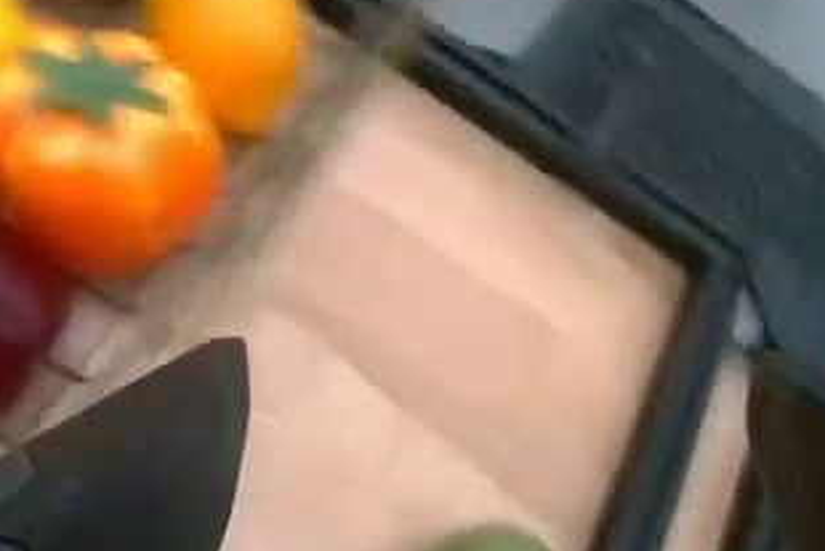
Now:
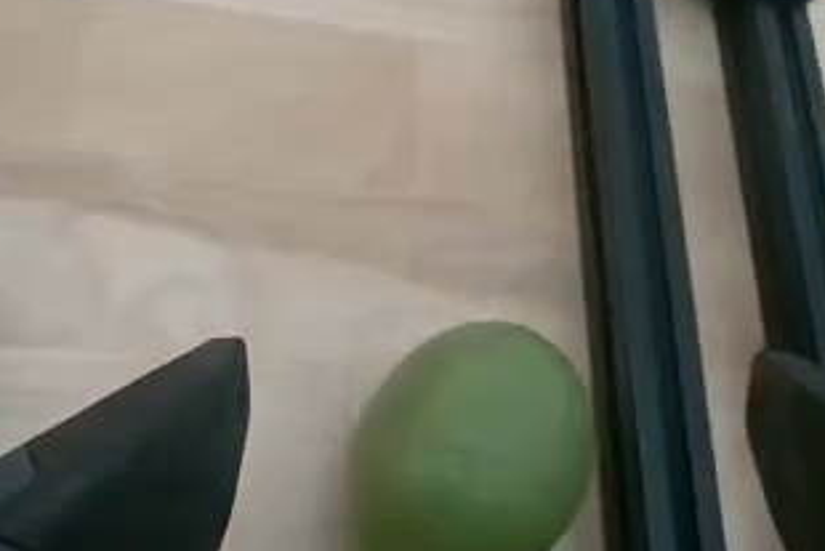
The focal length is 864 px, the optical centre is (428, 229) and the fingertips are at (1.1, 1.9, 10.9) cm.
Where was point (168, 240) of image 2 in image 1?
[366, 386]
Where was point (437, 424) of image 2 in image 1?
out of view
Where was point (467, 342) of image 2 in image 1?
[509, 537]
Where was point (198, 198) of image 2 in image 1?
[390, 367]
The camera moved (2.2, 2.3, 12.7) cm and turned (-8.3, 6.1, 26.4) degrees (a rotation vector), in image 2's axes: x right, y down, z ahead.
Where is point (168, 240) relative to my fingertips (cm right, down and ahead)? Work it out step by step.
Same point in image 1: (366, 386)
Lens distortion: small
With the camera's turn undone = (366, 386) rotated by (8.3, -6.1, -26.4) degrees = (325, 296)
Disparity in x = 325 − 168 = 157 px
Pixels from centre = 325 − 428 = -103 px
Depth = (focal length × move right − pixels from centre × move ahead) ÷ disparity = (864 × 2.2 − (-103) × 12.7) ÷ 157 = (1900.8 − (-1308.1)) ÷ 157 = 3208.9 ÷ 157 = 20.4 cm
Right of the camera = (x − centre x) × depth ÷ focal length = (168 − 428) × 20.4 ÷ 864 = -6.1 cm
Down from the camera = (y − centre y) × depth ÷ focal length = (240 − 229) × 20.4 ÷ 864 = 0.3 cm
Offset = (right, down, depth) − fingertips = (-6.1, 0.3, 20.4) − (1.1, 1.9, 10.9) = (-7.2, -1.6, 9.5) cm
Between the fingers? no
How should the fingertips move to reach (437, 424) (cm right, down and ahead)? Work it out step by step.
Same point in image 1: out of view, so can't triangulate
Depth by eye ≈ 16.4 cm
Right of the camera = (x − centre x) × depth ÷ focal length = (437 − 428) × 16.4 ÷ 864 = 0.2 cm
Down from the camera = (y − centre y) × depth ÷ focal length = (424 − 229) × 16.4 ÷ 864 = 3.7 cm
Offset = (right, down, depth) − fingertips = (0.2, 3.7, 16.4) − (1.1, 1.9, 10.9) = (-0.9, 1.8, 5.5) cm
Between the fingers? no
